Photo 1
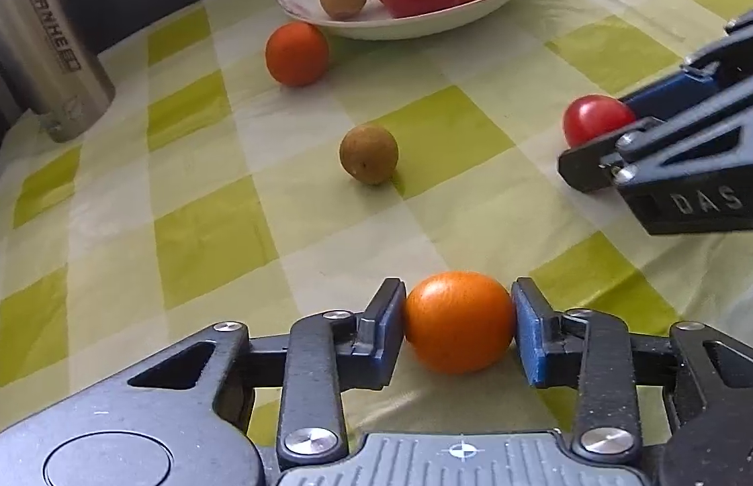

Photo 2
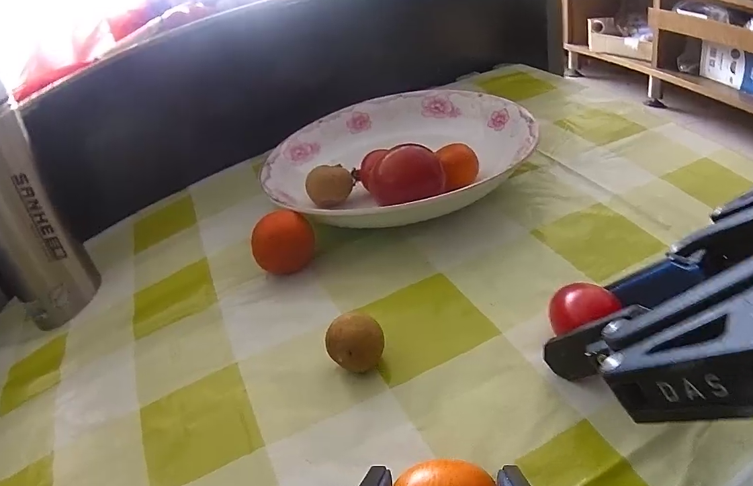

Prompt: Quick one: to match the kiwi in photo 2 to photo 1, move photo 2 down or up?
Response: Up

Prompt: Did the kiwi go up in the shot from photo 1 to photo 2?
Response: No

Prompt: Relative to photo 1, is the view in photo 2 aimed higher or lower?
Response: Higher

